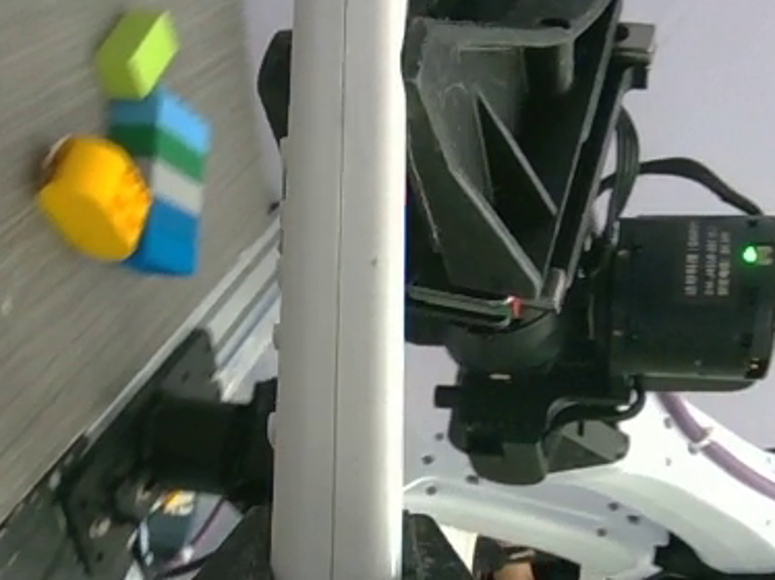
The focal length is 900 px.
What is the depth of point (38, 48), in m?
0.45
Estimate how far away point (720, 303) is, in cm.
29.4
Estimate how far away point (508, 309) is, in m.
0.23
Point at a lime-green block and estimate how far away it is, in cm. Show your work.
Position in the image: (135, 52)
Edges: (108, 94), (162, 13)
Size in the image = √((162 − 108)² + (94 − 13)²) = 97 px
True size ≈ 5.8 cm
Depth = focal length × true size / size in the image = 900 × 5.8 / 97 = 53.8 cm
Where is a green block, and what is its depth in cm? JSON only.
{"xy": [148, 143], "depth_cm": 51.1}
